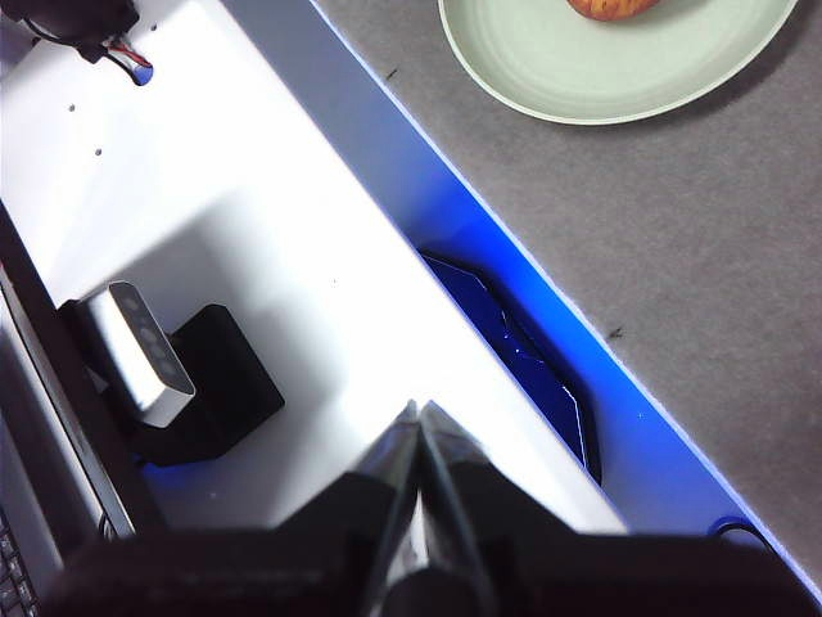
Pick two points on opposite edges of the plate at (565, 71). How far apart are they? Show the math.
Physical size ≈ 15.5 cm
Edges: (460, 62), (750, 62)
Size in the image = 750 − 460 = 290 px
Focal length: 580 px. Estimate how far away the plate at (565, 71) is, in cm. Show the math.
Depth = focal length × physical size / size in the image = 580 × 15.5 / 290 = 31.0 cm
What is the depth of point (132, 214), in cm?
42.6
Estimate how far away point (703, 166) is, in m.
0.317
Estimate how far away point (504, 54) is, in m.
0.357
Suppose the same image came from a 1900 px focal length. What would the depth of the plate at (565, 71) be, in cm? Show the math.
Depth = focal length × physical size / size in the image = 1900 × 15.5 / 290 = 101.6 cm
